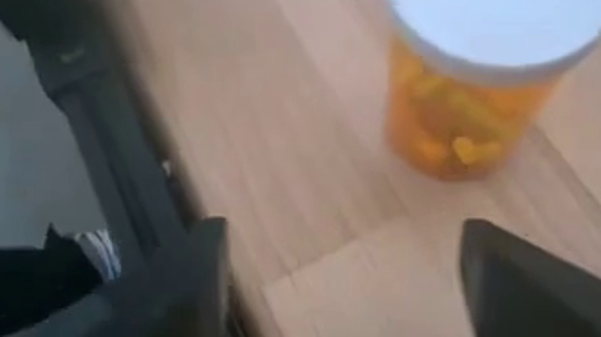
<question>From the camera's point of view, which is nearer: the spot at pixel 439,33 or the spot at pixel 518,218?</question>
<answer>spot at pixel 439,33</answer>
<question>Give me the depth of the spot at pixel 156,285. (in centimetres) Roughly is fine. Leave out the unit.</question>
<answer>7</answer>
<question>What's the camera depth reading for the spot at pixel 253,13 in centimetres? Roughly is fine. Leave out the unit.</question>
<answer>19</answer>
<question>What depth would a depth sensor at the camera report for the spot at pixel 419,155 in centimetres? Roughly is fine. Leave out the unit.</question>
<answer>15</answer>
<question>what is distance of the spot at pixel 134,150 to the camera
(in centimetres) Roughly is fine. Leave out the unit.</question>
<answer>17</answer>
<question>Check: the spot at pixel 165,141 nearer than 31 cm to camera?</question>
<answer>Yep</answer>
<question>How distant is the spot at pixel 156,285 from the spot at pixel 419,155 in centimetres? Roughly is fine. Leave out the unit.</question>
<answer>9</answer>
